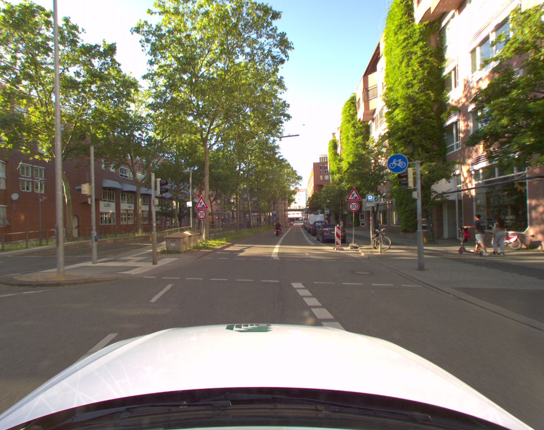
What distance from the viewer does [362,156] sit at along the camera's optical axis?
96.4ft

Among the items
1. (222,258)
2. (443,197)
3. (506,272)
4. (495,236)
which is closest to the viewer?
(506,272)

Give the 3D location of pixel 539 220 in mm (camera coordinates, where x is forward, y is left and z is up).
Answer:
(13529, -11726, -276)

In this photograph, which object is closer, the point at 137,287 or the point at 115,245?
the point at 137,287

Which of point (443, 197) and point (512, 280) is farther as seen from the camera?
point (443, 197)

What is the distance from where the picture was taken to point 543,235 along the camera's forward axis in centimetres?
1334

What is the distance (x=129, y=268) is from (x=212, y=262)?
2928 mm

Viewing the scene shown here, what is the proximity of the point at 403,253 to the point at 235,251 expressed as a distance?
7.93 m

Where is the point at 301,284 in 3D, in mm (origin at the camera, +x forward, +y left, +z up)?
(6804, -668, -1681)

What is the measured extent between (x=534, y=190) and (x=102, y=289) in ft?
58.0

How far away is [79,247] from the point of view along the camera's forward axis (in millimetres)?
18090

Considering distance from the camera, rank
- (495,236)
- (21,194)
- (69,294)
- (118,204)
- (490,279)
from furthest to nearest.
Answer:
(118,204)
(21,194)
(495,236)
(490,279)
(69,294)

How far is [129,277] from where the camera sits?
746cm

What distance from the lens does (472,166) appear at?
17.9 metres

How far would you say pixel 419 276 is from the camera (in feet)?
26.5

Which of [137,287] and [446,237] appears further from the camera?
[446,237]

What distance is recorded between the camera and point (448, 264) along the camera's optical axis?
992 centimetres

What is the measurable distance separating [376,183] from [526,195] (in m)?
13.6

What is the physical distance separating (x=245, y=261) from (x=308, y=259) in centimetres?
256

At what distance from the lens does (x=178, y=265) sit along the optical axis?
9472 mm

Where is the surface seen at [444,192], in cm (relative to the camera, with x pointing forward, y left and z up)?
(1696, -974, 124)

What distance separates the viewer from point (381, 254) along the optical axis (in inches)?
482

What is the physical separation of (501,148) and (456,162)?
30.8 ft
